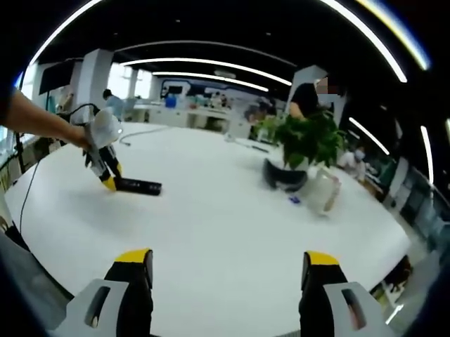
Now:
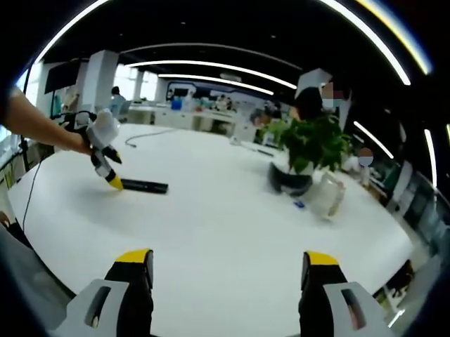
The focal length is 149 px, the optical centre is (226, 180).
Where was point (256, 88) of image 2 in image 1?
[251, 85]
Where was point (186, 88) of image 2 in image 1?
[181, 85]
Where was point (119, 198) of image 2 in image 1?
[114, 199]
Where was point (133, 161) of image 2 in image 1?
[128, 160]
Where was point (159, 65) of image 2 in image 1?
[154, 63]
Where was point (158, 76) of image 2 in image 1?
[152, 74]
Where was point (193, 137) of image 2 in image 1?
[188, 134]
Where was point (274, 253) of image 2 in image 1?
[270, 249]
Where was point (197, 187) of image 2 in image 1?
[191, 184]
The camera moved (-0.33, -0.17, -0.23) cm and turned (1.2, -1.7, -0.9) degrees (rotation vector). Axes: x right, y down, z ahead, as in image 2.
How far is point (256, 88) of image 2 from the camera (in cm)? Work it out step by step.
Same point in image 1: (251, 85)
Lens distortion: too large to triangulate
Depth ≈ 391.1 cm
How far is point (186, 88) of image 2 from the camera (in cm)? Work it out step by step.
Same point in image 1: (181, 85)
Lens distortion: too large to triangulate
Depth ≈ 397.0 cm
